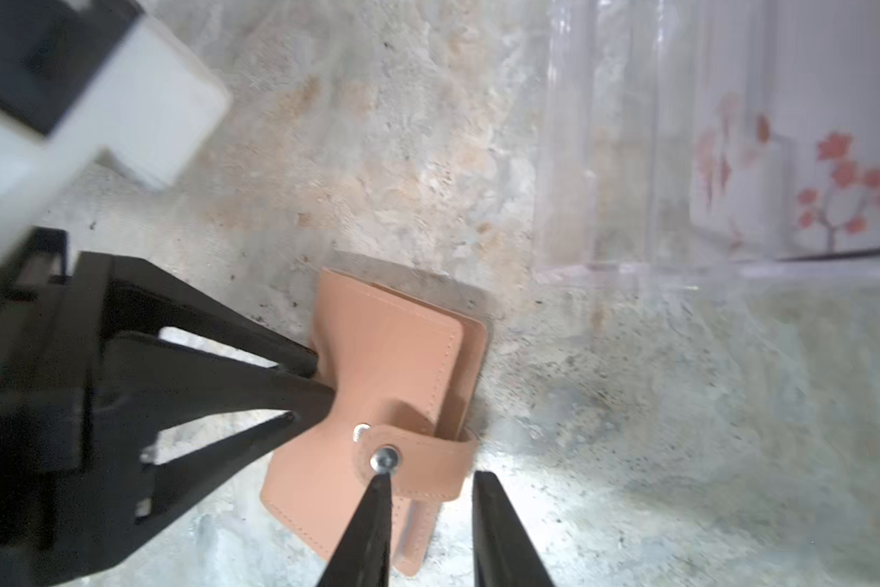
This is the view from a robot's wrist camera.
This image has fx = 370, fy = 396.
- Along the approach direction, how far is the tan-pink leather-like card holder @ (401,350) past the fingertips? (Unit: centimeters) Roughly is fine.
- 6 cm
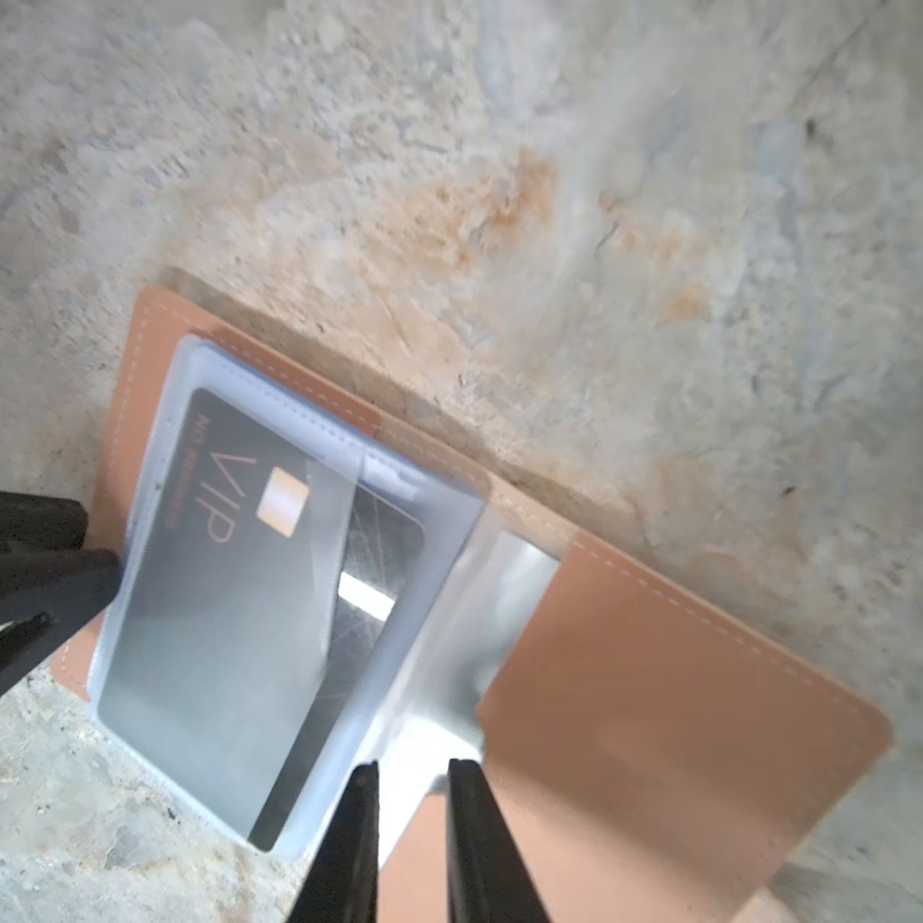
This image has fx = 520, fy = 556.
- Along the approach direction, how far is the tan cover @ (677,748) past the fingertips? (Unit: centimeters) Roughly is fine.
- 1 cm
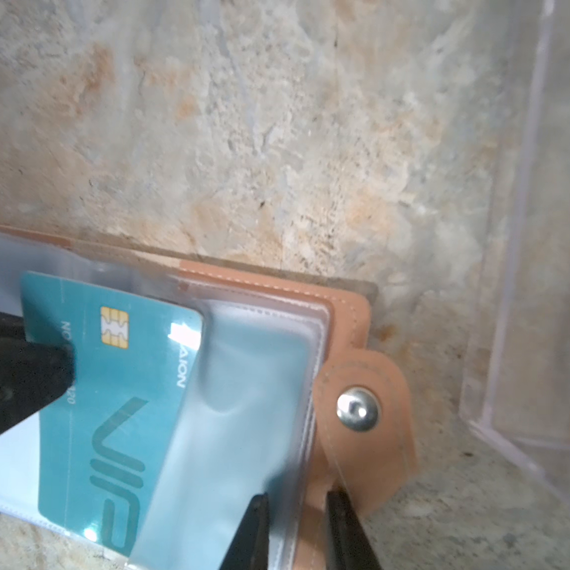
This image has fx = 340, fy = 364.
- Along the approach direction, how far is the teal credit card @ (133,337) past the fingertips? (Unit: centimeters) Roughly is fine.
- 3 cm
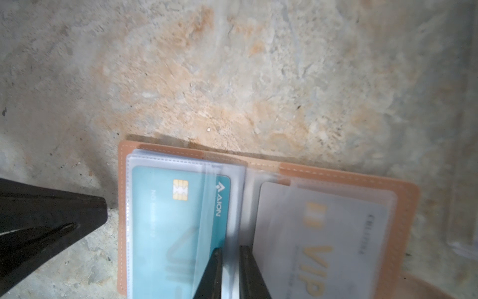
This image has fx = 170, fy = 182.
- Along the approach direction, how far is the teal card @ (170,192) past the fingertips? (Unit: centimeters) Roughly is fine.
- 2 cm
